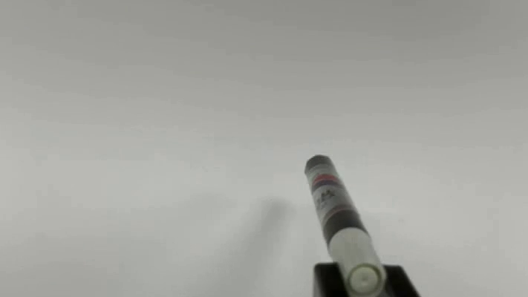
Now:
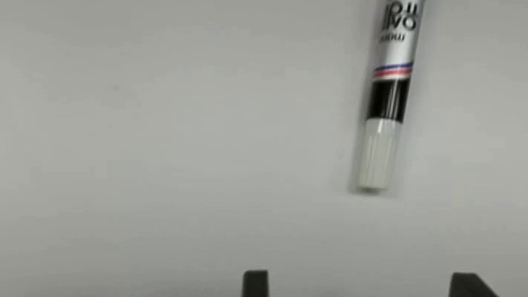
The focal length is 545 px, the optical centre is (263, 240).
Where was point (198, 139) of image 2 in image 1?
[94, 269]
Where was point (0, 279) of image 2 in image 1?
out of view
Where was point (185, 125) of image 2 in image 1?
[85, 260]
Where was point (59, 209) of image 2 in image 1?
out of view
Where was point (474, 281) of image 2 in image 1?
on the gripper
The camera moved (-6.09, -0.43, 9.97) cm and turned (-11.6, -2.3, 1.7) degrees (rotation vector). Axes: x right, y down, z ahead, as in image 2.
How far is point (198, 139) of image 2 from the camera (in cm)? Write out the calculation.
In image 1: (94, 269)
Lens distortion: small
Without the rotation = (94, 269) rotated by (11.6, 2.3, -1.7) degrees = (116, 163)
Parallax in x = 116 - 198 = -82 px
Pixels from centre = 116 - 263 = -147 px
Depth = (focal length * move right - pixels from centre * move ahead) / parallax = (545 * (-6.09) - (-147) * 9.97) / (-82) = (-3319.05 - (-1465.59)) / (-82) = -1853.46 / (-82) = 22.6 cm
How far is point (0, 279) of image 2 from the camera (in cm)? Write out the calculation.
In image 1: out of view, so can't triangulate
Depth ~ 22.1 cm
